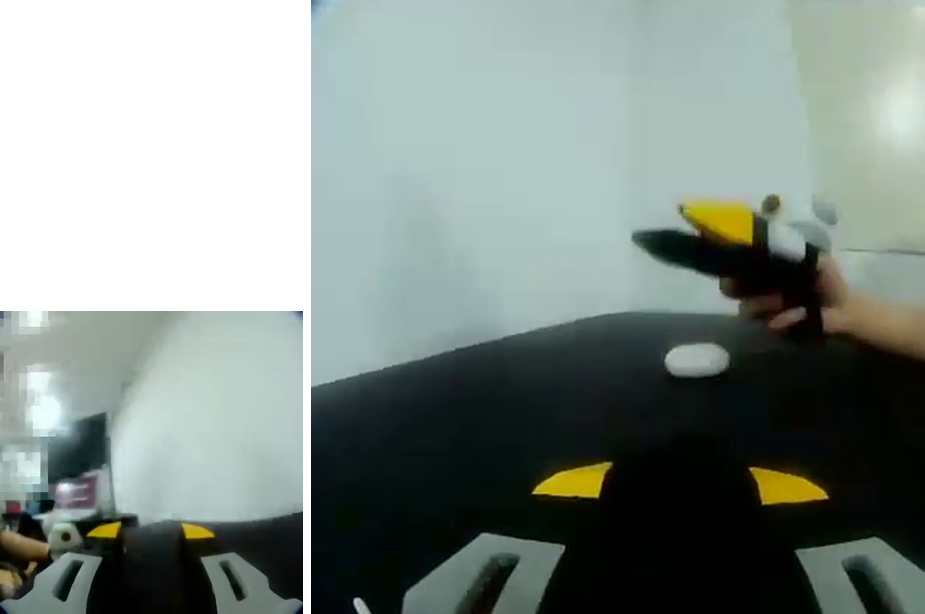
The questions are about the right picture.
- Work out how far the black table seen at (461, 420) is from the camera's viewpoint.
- Estimated at 23.4 centimeters.
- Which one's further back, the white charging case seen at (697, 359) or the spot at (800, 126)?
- The spot at (800, 126) is the farther one.
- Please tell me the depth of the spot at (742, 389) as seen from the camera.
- The depth is 25.5 centimeters.
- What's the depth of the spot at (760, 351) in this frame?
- The spot at (760, 351) sits about 36.7 centimeters away.
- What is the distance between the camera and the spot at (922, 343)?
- Somewhere near 19.4 centimeters.
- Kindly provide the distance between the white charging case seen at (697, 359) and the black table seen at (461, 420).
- 22.4 centimeters or so.
